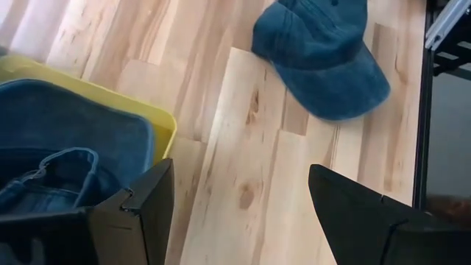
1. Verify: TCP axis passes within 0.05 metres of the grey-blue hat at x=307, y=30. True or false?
False
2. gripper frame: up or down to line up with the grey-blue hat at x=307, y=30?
Up
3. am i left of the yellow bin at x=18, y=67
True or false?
False
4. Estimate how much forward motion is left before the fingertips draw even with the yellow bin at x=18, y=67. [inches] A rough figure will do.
~6 inches
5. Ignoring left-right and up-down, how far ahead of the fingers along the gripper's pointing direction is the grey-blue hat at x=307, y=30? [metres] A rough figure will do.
~0.25 metres
